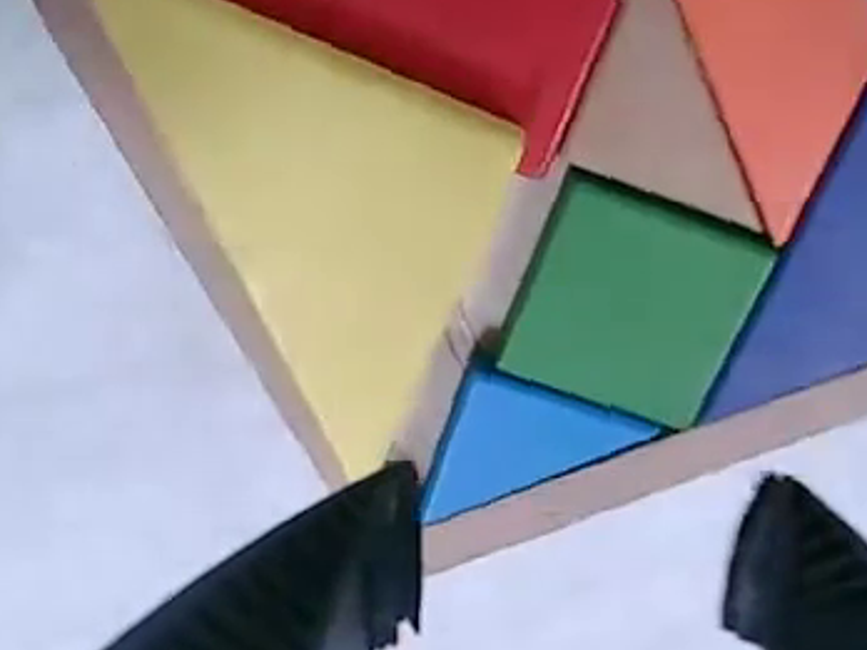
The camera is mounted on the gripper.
(1) To bring the yellow triangle at 347,185 to the green square at 641,285, is the motion to the right or to the left in the image?
Solution: right
(2) On the image's horizontal axis, does the yellow triangle at 347,185 fall left or right of the dark blue triangle at 863,285?
Solution: left
(3) With the yellow triangle at 347,185 as the fixed target, is the green square at 641,285 moved down or up in the image?
Solution: up
